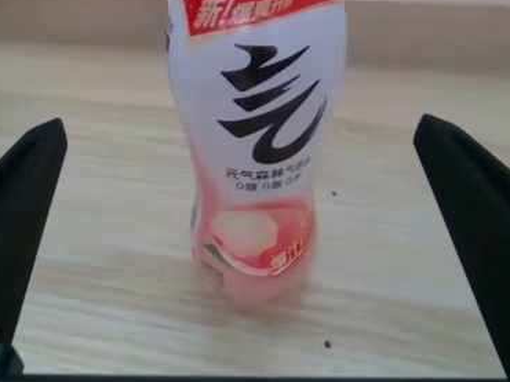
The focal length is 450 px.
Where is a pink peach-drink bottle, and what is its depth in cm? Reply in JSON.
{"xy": [257, 28], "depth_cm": 13.1}
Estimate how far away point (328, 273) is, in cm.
25.7
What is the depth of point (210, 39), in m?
0.136
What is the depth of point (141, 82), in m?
0.409
